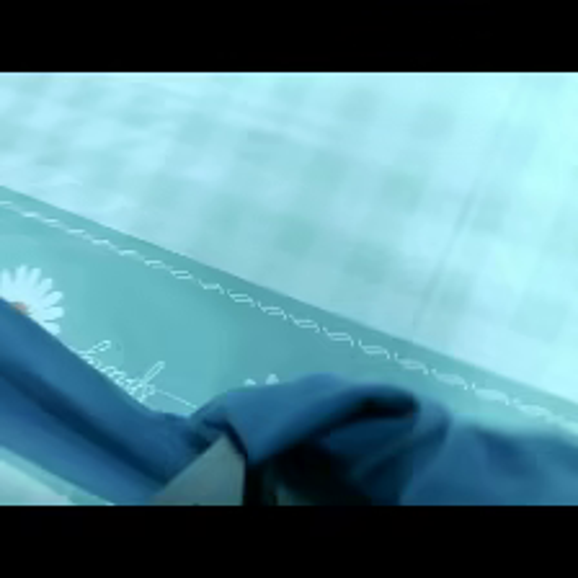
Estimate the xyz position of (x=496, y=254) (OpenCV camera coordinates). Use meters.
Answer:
(0.219, -0.060, 0.527)

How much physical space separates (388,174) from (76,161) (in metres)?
0.355

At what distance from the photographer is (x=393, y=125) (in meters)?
0.590

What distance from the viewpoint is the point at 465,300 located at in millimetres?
523

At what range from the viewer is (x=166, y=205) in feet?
2.079

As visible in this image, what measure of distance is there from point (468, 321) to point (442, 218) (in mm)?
102

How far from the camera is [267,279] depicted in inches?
22.82

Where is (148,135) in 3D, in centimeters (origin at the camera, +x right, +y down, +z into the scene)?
(-11.5, -20.8, 66.4)

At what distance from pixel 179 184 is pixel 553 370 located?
404 millimetres

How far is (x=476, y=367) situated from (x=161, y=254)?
32.5cm

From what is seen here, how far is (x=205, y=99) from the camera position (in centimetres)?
65.6

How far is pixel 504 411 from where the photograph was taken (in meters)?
0.495

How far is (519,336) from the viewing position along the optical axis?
0.503 m

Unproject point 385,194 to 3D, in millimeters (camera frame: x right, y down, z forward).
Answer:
(130, -122, 571)

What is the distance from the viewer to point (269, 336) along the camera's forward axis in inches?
22.34

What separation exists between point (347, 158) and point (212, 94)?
17.6 centimetres

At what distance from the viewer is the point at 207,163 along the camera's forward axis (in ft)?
2.079

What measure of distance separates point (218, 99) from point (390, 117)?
0.190 m
